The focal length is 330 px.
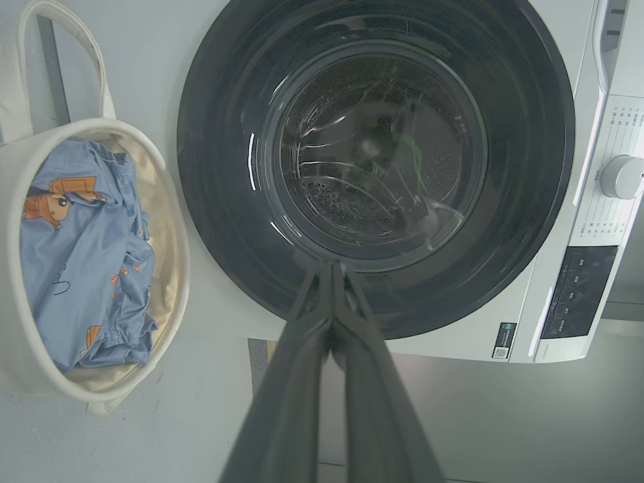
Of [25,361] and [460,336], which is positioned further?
[460,336]

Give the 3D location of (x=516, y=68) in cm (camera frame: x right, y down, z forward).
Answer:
(21.9, -19.5, 35.0)

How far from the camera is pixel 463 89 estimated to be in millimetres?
394

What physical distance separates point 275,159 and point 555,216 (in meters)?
0.37

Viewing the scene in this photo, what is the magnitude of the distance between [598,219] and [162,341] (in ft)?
2.01

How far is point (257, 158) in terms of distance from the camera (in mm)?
459

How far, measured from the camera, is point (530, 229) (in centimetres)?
38.9

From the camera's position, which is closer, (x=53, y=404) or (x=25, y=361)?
(x=25, y=361)

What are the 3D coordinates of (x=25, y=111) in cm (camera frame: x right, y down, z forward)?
(-25.1, -11.0, 27.8)

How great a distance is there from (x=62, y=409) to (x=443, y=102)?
2.466 ft

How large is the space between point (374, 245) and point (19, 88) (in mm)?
410

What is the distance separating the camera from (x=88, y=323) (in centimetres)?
34.9

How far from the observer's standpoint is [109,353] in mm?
397

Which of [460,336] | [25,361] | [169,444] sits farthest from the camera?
[169,444]

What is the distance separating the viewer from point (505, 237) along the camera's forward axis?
402 mm

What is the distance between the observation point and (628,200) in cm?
40.6

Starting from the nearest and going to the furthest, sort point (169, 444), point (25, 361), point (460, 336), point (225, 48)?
point (25, 361) < point (225, 48) < point (460, 336) < point (169, 444)

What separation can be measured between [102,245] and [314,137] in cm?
28.7

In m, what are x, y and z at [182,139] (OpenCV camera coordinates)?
(-0.175, -0.127, 0.419)

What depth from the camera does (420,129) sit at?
1.410 feet

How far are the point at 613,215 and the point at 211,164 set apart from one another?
543 mm

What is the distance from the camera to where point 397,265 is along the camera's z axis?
46.0 cm

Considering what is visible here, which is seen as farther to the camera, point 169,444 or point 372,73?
point 169,444
